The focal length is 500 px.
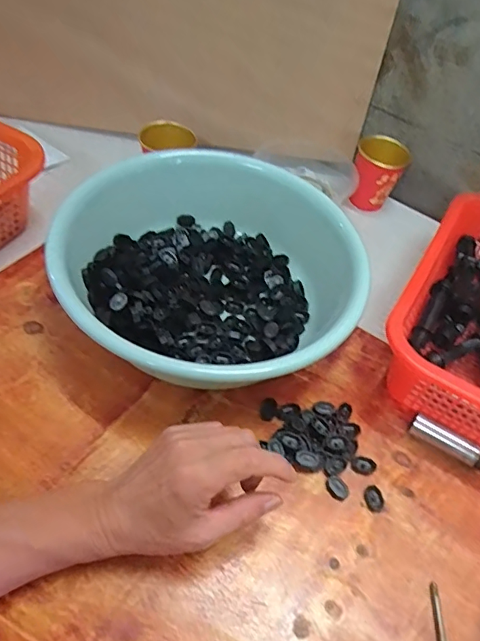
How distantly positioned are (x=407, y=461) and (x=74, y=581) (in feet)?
1.001

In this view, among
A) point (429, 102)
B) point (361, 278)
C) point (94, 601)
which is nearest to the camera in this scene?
point (94, 601)

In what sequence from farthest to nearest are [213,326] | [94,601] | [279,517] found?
[213,326], [279,517], [94,601]

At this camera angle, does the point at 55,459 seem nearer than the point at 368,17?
Yes

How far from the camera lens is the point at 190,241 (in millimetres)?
599

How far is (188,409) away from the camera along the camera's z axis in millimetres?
478

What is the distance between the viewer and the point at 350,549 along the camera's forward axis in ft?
1.369

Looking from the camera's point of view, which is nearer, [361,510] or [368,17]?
[361,510]

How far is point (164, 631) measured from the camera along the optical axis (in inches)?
14.36

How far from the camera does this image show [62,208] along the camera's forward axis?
18.94 inches

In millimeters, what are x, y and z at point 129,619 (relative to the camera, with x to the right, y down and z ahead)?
(-81, 218, 366)

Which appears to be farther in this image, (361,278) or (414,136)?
(414,136)

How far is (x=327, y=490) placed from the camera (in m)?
0.446

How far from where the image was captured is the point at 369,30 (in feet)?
2.295

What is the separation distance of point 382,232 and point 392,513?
0.394 metres

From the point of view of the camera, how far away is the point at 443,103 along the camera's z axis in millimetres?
640

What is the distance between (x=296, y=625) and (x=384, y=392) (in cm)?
23.4

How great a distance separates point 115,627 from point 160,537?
80 millimetres

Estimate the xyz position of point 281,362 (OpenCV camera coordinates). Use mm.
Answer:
(34, 34, 408)

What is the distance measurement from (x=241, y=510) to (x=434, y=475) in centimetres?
21.3

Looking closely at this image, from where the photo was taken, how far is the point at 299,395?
1.639ft

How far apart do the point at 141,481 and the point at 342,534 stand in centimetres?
18.3

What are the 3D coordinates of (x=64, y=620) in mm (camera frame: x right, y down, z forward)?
(-126, 215, 360)
